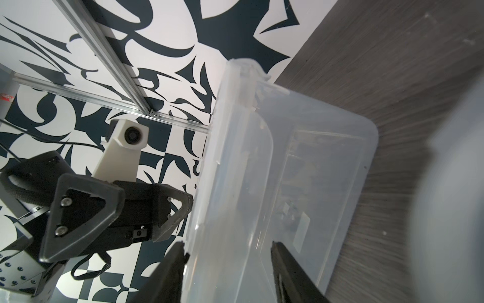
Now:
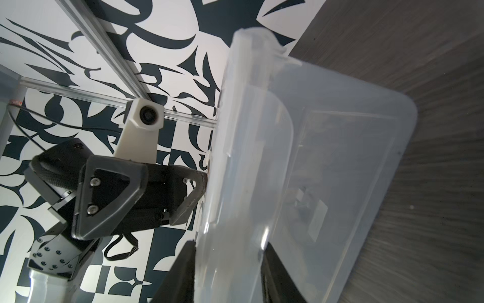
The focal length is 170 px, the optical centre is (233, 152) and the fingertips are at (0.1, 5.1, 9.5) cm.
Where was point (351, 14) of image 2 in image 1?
[337, 44]
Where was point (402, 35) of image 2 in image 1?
[379, 71]
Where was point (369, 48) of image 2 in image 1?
[352, 77]
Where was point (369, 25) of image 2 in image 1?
[353, 57]
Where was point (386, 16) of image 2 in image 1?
[367, 52]
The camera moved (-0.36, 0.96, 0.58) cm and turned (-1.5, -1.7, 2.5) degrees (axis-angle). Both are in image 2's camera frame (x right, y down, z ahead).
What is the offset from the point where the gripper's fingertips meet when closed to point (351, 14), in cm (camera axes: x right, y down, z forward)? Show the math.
In image 1: (337, 44)
Lens distortion: small, but non-square pixels can throw off triangulation
Estimated depth ≈ 16.3 cm
Right of the camera ≈ 11.3 cm
Down from the camera ≈ -12.4 cm
Offset = (right, down, depth) − fingertips = (11.3, -12.4, 16.3) − (0.1, 5.1, 9.5) = (11.2, -17.5, 6.8) cm
Between the fingers? no
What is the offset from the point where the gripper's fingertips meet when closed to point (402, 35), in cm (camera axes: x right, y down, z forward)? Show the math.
In image 1: (379, 71)
Lens distortion: small, but non-square pixels can throw off triangulation
Estimated depth ≈ 11.1 cm
Right of the camera ≈ 11.1 cm
Down from the camera ≈ -7.1 cm
Offset = (right, down, depth) − fingertips = (11.1, -7.1, 11.1) − (0.1, 5.1, 9.5) = (11.0, -12.2, 1.6) cm
Between the fingers? no
